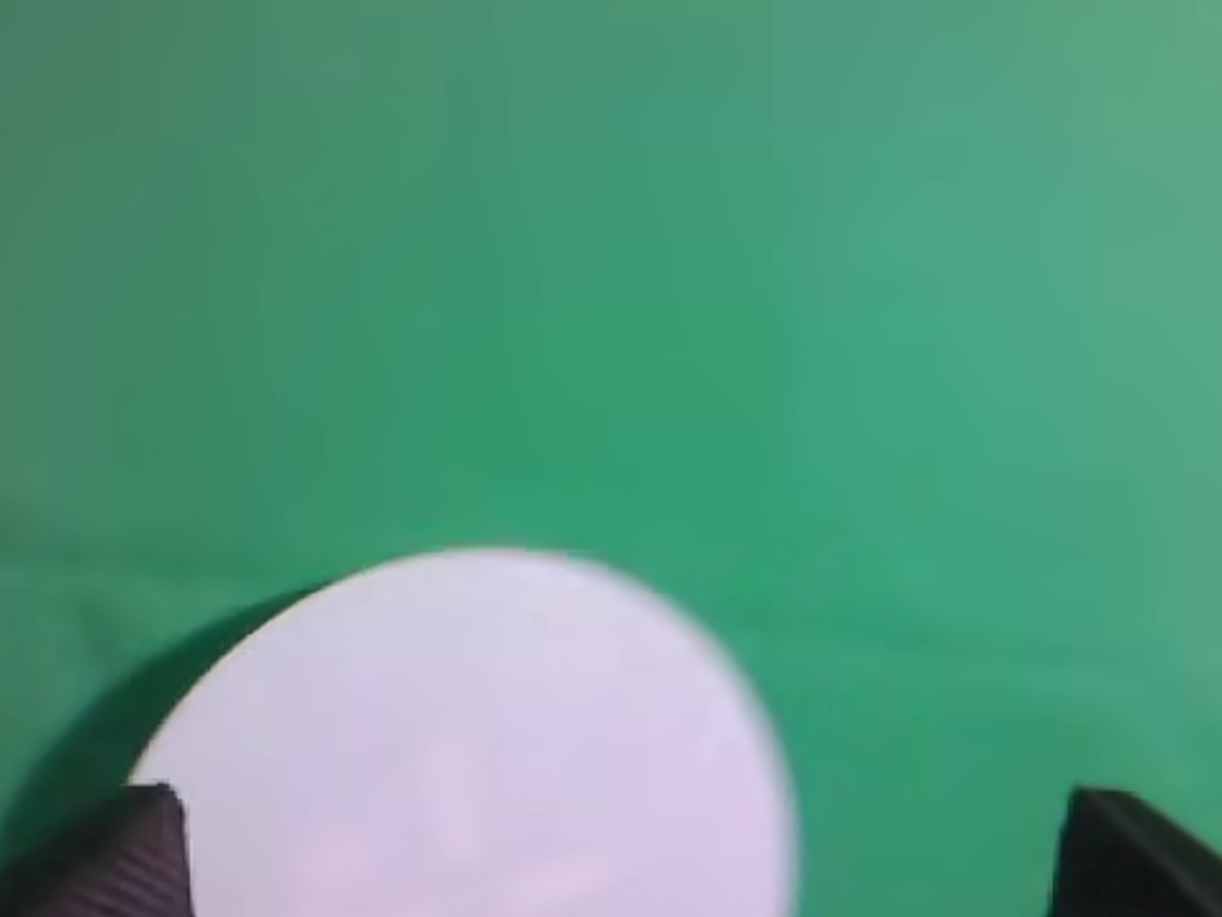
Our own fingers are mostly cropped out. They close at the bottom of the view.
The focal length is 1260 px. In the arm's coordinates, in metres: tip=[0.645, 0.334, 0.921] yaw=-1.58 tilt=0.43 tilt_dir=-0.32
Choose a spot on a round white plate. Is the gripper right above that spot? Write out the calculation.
Round white plate: at (471, 877)
Where the gripper would land: (544, 752)
Offset right in the picture ~ -0.012 m
Offset up in the picture ~ -0.022 m
Picture right, in the arm's axes = (cos(yaw), sin(yaw)) = (cos(-1.58), sin(-1.58)) = (-0.009, -1.000)
Picture up, in the arm's axes = (-sin(yaw), cos(yaw)) = (1.000, -0.009)
Move = offset right * picture right + offset up * picture up = -0.012 * (-0.009, -1.000) + (-0.022) * (1.000, -0.009) = (-0.022, 0.012) m
Goal = tip + move = (0.645, 0.334) + (-0.022, 0.012) = (0.623, 0.346) m
Length of the move = sqrt((-0.022)**2 + 0.012**2) = 0.025 m
Lined up (within 0.02 m)? 0.025 >= 0.02, so no
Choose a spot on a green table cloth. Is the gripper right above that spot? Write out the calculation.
Green table cloth: at (815, 363)
Where the gripper would land: (544, 752)
Offset right in the picture ~ 0.050 m
Offset up in the picture ~ 0.071 m
Picture right, in the arm's axes = (cos(yaw), sin(yaw)) = (cos(-1.58), sin(-1.58)) = (-0.009, -1.000)
Picture up, in the arm's axes = (-sin(yaw), cos(yaw)) = (1.000, -0.009)
Move = offset right * picture right + offset up * picture up = 0.050 * (-0.009, -1.000) + 0.071 * (1.000, -0.009) = (0.071, -0.051) m
Goal = tip + move = (0.645, 0.334) + (0.071, -0.051) = (0.716, 0.283) m
Length of the move = sqrt(0.071**2 + (-0.051)**2) = 0.087 m
Lined up (within 0.02 m)? 0.087 >= 0.02, so no
